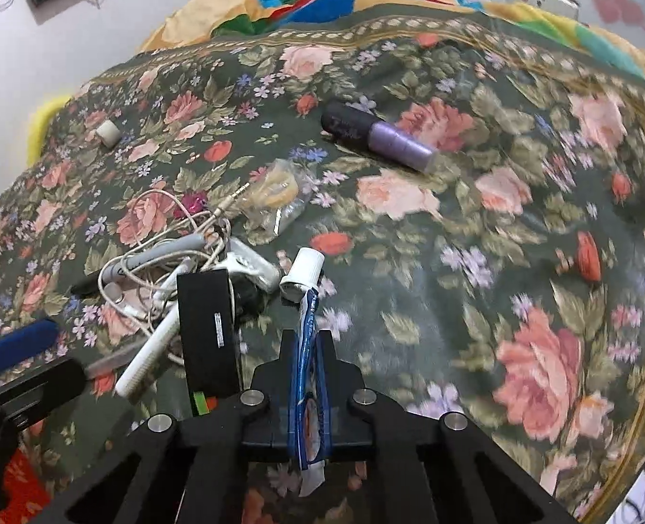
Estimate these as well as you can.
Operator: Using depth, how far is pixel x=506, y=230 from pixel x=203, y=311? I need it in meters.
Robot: 0.155 m
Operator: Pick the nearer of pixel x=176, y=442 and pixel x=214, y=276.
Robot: pixel x=176, y=442
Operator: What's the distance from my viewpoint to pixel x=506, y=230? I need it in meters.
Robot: 0.134 m
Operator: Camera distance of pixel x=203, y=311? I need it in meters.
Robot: 0.117 m
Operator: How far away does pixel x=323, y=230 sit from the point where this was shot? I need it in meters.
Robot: 0.156 m
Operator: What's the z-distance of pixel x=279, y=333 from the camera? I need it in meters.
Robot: 0.130 m
